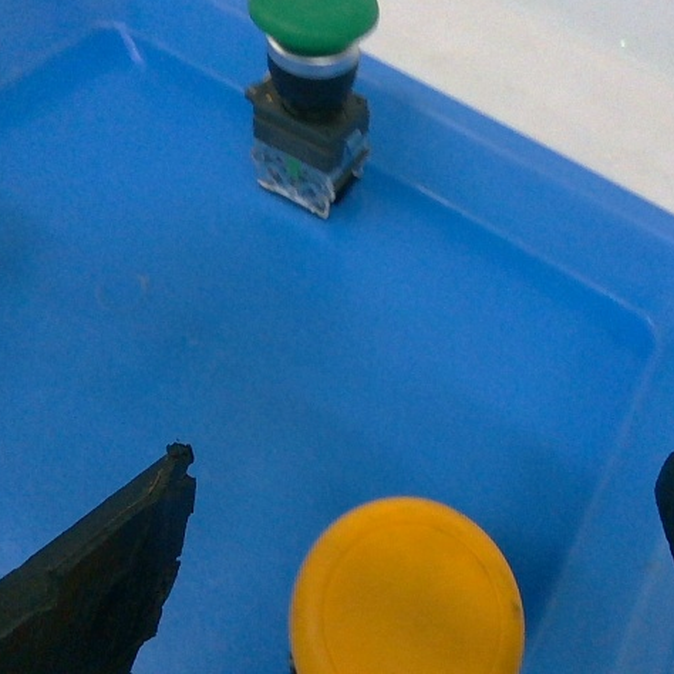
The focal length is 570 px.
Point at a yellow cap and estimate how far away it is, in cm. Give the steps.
Position in the image: (407, 589)
Opposite edges: (295, 585), (516, 585)
Apparent size = 516 − 295 = 221 px
Real size ≈ 3.7 cm
Depth = focal length × real size / apparent size = 570 × 3.7 / 221 = 9.5 cm
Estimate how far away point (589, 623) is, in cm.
15.0
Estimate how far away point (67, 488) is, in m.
0.165
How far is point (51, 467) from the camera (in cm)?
16.8
